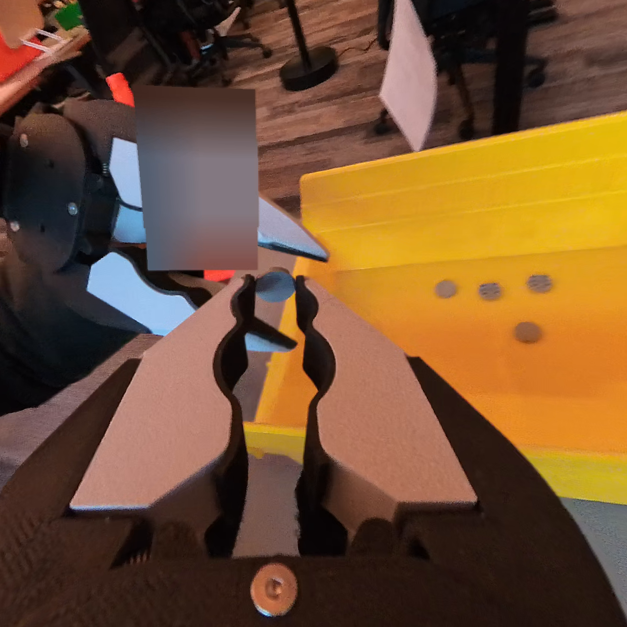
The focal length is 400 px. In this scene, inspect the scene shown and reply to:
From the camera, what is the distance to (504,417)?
10.27 inches

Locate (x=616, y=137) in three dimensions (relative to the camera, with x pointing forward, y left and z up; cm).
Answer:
(25.9, -18.4, 10.8)

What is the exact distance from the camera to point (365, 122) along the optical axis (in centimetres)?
196.6

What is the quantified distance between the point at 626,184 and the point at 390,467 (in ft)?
0.995

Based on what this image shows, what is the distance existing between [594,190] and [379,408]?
11.31 inches

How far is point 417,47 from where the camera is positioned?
1.163 m

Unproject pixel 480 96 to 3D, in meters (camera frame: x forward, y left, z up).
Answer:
(1.779, -0.710, 0.936)

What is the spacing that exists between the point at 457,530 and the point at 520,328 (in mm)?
261

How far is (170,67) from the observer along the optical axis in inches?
88.19

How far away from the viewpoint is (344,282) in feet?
1.229

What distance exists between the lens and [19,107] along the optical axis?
1935 mm

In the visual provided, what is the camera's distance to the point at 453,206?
12.32 inches

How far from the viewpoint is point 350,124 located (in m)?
1.992

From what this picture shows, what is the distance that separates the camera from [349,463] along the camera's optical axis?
7.1cm

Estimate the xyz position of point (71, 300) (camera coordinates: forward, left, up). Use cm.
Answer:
(18.1, 11.7, 0.6)
